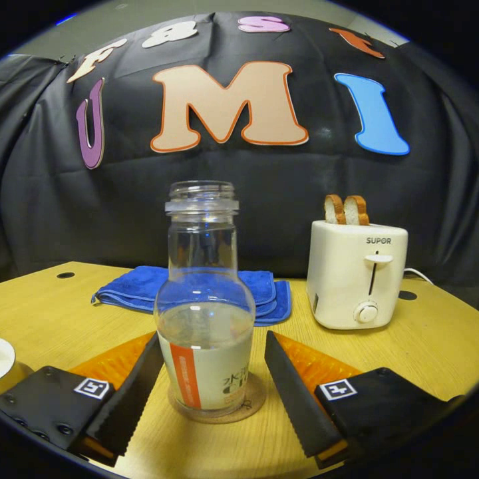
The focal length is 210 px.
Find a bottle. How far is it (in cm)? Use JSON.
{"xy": [203, 301], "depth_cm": 10.1}
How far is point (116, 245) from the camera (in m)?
0.576
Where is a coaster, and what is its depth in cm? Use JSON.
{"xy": [256, 391], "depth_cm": 16.0}
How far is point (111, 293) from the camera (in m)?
0.356
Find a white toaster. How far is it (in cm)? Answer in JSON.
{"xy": [356, 255], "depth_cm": 22.3}
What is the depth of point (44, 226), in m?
0.634
